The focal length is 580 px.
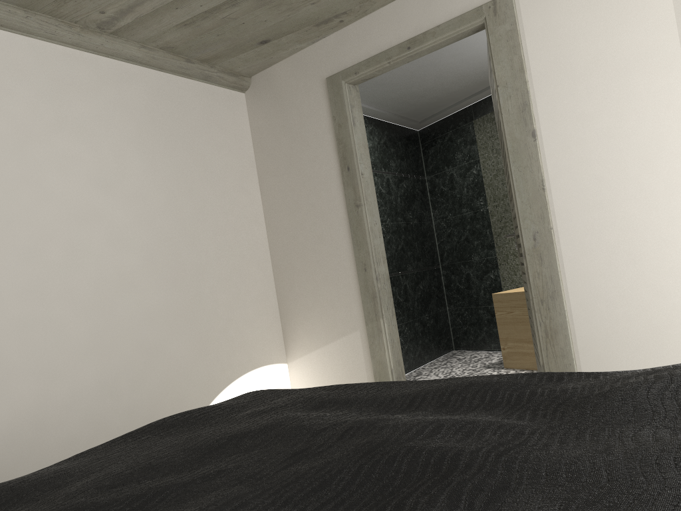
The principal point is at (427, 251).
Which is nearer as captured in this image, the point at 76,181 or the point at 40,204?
the point at 40,204

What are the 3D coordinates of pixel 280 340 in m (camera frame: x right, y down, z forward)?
(-1.16, 0.70, 4.55)

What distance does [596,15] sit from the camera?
3.00 m

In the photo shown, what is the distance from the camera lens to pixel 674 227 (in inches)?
114

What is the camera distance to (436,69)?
5.23 meters

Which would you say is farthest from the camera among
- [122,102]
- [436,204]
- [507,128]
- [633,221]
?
[436,204]

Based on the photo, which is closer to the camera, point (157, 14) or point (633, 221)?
point (633, 221)

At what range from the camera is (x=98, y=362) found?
3.24 metres

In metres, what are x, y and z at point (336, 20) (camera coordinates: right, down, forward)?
(-0.60, -1.52, 3.83)

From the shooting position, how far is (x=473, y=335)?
6.95 meters

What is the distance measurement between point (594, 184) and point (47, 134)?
298cm

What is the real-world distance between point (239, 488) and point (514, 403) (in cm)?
60

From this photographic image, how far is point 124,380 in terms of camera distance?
11.0ft

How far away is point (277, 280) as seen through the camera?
457cm

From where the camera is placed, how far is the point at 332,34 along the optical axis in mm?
4017

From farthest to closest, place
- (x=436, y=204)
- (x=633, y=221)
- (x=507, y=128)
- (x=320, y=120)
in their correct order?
1. (x=436, y=204)
2. (x=320, y=120)
3. (x=507, y=128)
4. (x=633, y=221)

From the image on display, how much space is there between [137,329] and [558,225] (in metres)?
2.54

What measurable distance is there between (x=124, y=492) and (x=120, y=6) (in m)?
3.03

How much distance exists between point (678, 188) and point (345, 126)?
7.19 feet

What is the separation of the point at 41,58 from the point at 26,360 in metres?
1.65

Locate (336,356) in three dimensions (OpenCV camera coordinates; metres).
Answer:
(-0.66, 0.77, 4.24)

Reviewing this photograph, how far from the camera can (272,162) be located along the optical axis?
177 inches

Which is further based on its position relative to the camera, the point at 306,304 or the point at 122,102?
the point at 306,304
